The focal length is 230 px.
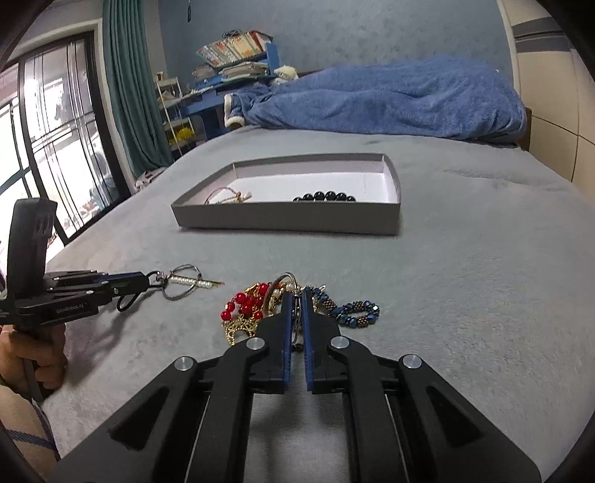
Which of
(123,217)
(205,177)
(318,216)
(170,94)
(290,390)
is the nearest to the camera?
(290,390)

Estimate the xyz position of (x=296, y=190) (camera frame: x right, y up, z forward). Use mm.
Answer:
(2, 81, 343)

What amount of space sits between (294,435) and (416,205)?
27.7 cm

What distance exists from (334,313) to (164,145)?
230.9 centimetres

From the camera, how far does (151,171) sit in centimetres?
169.4

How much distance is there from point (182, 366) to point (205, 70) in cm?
211.7

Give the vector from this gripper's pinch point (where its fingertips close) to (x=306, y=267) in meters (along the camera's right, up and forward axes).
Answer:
(0.010, 0.015, 0.073)

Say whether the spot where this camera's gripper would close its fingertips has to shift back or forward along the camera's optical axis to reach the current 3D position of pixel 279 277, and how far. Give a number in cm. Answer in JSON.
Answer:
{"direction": "forward", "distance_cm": 5.6}

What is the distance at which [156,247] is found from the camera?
0.275 meters

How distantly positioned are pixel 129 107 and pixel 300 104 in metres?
1.599

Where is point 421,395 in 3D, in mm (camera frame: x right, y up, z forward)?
(37, -45, 49)

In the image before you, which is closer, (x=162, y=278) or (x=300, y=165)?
(x=162, y=278)

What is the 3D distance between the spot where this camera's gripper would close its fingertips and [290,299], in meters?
0.020

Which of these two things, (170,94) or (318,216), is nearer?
(318,216)

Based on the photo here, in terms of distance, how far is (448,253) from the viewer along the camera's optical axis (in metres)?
0.183

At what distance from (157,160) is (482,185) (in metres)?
2.264

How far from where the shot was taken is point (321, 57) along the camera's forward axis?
4.236ft

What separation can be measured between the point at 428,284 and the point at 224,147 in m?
0.793

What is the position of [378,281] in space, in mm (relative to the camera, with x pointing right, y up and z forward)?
(67, -31, 173)

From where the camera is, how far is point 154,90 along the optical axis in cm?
147.7

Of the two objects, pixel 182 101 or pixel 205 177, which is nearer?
pixel 205 177

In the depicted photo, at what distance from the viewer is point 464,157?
1.391 feet

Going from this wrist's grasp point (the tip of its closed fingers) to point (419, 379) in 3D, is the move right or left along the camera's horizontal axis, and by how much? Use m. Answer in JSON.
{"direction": "right", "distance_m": 0.039}

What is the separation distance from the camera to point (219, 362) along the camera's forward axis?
0.217ft

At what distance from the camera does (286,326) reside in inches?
3.58

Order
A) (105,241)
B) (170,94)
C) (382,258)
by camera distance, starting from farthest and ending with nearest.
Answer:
(170,94), (105,241), (382,258)

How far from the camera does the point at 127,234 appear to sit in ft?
1.082
